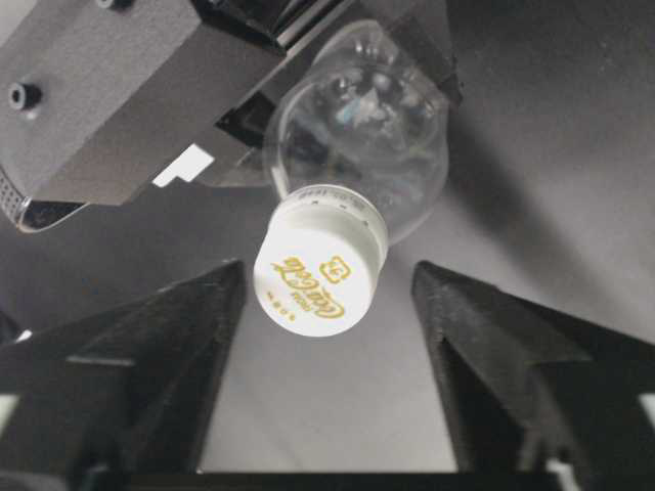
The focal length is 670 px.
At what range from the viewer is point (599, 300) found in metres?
0.38

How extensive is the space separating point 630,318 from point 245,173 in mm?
244

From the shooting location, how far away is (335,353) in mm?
427

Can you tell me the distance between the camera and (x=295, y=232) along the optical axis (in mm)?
161

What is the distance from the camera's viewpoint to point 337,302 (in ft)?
0.54

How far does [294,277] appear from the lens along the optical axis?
0.17 meters

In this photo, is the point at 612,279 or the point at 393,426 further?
the point at 393,426

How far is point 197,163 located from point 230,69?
11.8 centimetres

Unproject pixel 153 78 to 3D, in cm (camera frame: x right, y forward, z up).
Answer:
(-3.4, 13.2, 3.5)

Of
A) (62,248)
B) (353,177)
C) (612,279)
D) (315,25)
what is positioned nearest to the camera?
(353,177)

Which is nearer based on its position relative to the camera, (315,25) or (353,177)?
(353,177)

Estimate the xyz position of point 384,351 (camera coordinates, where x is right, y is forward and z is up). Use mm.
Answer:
(38, 419, -61)

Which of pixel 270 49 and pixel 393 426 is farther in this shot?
pixel 393 426

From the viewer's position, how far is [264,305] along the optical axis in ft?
0.56

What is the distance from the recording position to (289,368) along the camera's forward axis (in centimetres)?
43.9

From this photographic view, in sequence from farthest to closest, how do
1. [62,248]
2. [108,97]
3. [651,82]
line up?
[62,248], [651,82], [108,97]

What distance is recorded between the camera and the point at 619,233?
0.36m

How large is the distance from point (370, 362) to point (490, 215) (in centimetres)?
12.5

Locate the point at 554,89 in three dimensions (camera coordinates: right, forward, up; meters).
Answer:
(0.113, 0.326, 0.081)

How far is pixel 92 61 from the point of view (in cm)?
13.7

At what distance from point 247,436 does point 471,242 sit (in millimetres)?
219

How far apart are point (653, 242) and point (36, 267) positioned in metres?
0.37

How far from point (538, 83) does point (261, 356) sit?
238mm
